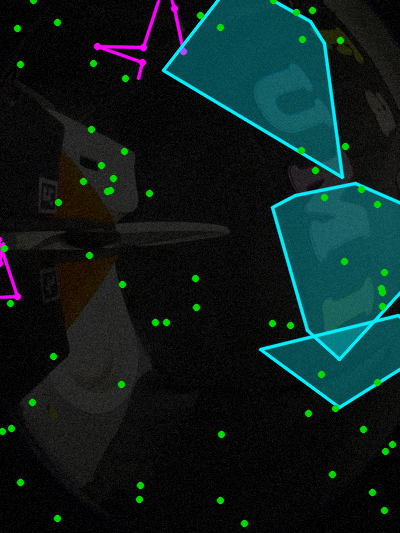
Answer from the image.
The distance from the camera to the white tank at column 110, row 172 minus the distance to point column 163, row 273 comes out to -0.551 m.
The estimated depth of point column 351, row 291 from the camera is 0.647 m.
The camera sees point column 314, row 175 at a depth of 0.624 m.
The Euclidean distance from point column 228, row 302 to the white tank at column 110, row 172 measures 0.722 m.
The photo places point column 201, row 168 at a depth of 0.807 m.
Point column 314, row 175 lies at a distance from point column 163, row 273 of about 0.891 m.
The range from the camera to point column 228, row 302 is 0.899 m.
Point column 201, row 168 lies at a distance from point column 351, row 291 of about 0.912 m.
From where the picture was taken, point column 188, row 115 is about 0.762 m away.
